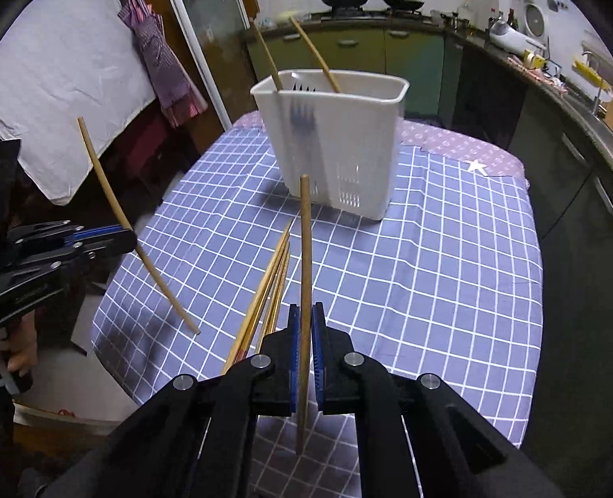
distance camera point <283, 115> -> 21.1cm.
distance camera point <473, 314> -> 20.9cm.
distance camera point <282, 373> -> 7.7cm.
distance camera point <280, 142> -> 24.7cm.
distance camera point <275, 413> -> 6.5cm.
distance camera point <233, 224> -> 32.4cm.
